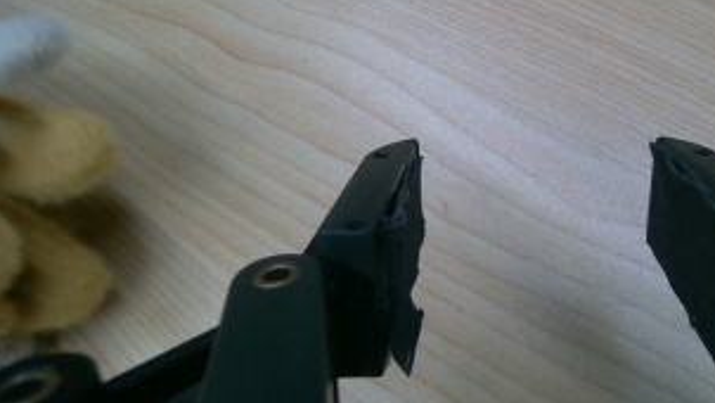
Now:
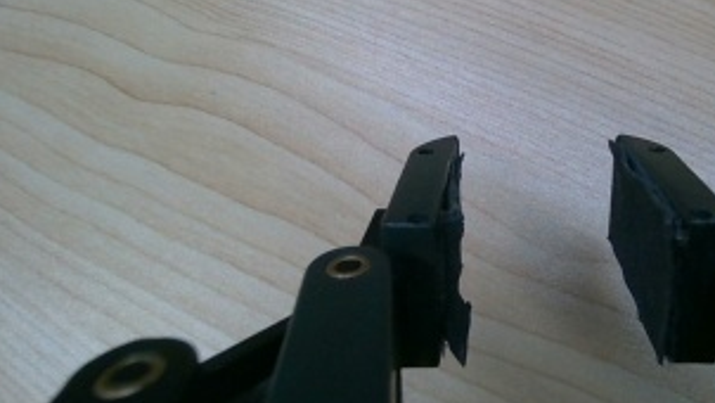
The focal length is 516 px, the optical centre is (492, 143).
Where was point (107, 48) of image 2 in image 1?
[220, 17]
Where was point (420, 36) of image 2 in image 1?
[485, 28]
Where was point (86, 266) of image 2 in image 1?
[194, 189]
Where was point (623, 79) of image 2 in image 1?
[658, 77]
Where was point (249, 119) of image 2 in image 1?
[336, 83]
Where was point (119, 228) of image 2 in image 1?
[223, 162]
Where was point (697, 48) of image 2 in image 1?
out of view
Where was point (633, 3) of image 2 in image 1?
[671, 15]
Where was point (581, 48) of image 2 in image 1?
[623, 49]
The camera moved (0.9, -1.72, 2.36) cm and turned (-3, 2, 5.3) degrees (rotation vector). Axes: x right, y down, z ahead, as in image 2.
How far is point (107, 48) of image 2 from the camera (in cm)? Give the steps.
Match in image 1: (220, 17)
Lens distortion: small
Without the rotation = (220, 17) rotated by (3, -2, -5.3) degrees = (181, 13)
Shift in x = 181 − 107 = 74 px
Pixels from centre = 181 − 492 = -311 px
Depth = (focal length × move right − pixels from centre × move ahead) ÷ shift = (516 × 0.9 − (-311) × 2.36) ÷ 74 = (464.4 − (-733.96)) ÷ 74 = 1198.36 ÷ 74 = 16.2 cm
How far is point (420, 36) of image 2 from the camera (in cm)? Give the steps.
Match in image 1: (485, 28)
Lens distortion: small
Without the rotation = (485, 28) rotated by (3, -2, -5.3) degrees = (455, 1)
Shift in x = 455 − 420 = 35 px
Pixels from centre = 455 − 492 = -37 px
Depth = (focal length × move right − pixels from centre × move ahead) ÷ shift = (516 × 0.9 − (-37) × 2.36) ÷ 35 = (464.4 − (-87.32)) ÷ 35 = 551.72 ÷ 35 = 15.8 cm
